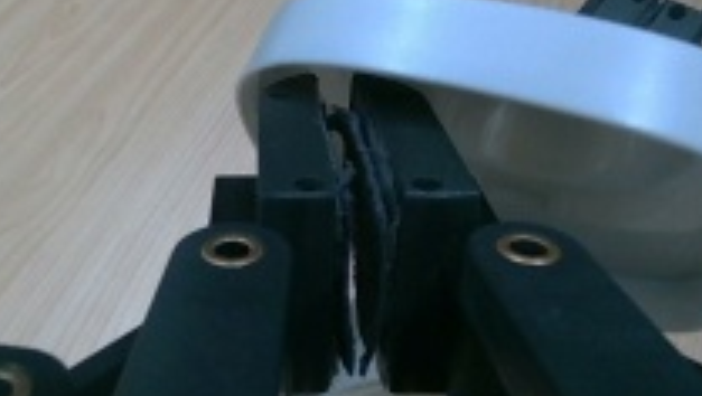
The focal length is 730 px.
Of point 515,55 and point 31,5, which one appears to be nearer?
point 515,55

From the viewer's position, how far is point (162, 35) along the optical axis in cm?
36.2

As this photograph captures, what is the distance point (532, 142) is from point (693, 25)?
3.9 cm

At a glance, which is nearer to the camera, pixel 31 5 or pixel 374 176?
pixel 374 176

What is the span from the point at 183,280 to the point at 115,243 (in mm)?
231

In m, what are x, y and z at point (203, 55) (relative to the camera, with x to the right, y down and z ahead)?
(-0.073, -0.070, 0.351)

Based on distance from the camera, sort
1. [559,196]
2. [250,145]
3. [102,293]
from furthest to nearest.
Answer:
[250,145]
[102,293]
[559,196]

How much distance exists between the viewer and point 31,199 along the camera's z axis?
0.304 meters

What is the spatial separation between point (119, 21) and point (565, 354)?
1.155ft

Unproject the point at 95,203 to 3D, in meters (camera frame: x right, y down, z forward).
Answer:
(-0.109, 0.002, 0.302)

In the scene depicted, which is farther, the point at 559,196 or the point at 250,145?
the point at 250,145

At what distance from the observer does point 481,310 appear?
0.076 metres

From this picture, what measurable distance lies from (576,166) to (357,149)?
0.258 ft

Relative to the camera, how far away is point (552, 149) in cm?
16.2

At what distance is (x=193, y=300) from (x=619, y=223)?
120mm

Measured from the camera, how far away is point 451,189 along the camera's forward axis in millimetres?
84

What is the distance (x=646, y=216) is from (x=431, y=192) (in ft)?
0.299

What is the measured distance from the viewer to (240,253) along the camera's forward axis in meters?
0.079

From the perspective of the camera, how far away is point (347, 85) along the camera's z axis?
123 millimetres

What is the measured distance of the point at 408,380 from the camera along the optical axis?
9.2 centimetres

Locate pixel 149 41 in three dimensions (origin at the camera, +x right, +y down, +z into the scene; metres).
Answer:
(-0.103, -0.079, 0.359)

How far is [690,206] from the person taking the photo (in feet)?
0.474

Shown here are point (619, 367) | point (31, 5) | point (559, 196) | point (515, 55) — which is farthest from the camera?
point (31, 5)
